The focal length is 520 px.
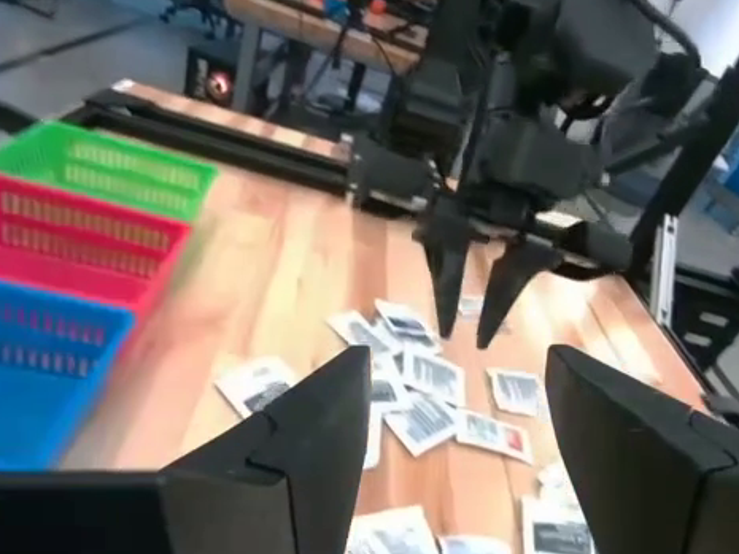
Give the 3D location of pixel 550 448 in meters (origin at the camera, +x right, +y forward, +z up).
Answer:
(0.143, 0.392, -0.135)

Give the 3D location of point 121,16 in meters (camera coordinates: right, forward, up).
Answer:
(-1.801, 3.927, 1.906)

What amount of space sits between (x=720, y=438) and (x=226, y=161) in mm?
646

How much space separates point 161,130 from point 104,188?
0.15 metres

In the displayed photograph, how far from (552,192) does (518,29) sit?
119 mm

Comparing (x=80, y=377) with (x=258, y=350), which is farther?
(x=258, y=350)

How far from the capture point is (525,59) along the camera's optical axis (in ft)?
1.03

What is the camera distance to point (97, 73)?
9.606ft

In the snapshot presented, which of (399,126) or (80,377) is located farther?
(399,126)

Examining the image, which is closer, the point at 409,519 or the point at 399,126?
the point at 409,519

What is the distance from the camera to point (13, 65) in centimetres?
269.4

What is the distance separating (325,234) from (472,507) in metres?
0.34

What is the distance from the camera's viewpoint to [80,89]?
2.69m

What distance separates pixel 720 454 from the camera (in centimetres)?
5.8

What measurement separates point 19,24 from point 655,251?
380.3 centimetres

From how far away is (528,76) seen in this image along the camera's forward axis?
312 mm

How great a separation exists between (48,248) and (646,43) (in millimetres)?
439

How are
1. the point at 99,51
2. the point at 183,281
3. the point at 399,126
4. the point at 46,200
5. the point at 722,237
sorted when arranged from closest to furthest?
1. the point at 46,200
2. the point at 183,281
3. the point at 399,126
4. the point at 99,51
5. the point at 722,237

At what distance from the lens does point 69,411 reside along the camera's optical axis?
250mm

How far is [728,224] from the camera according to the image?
4.01 meters

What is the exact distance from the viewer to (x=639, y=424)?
0.07 metres

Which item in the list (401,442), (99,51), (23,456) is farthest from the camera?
(99,51)

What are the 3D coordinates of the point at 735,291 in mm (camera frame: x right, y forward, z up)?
(567, 746, -22)
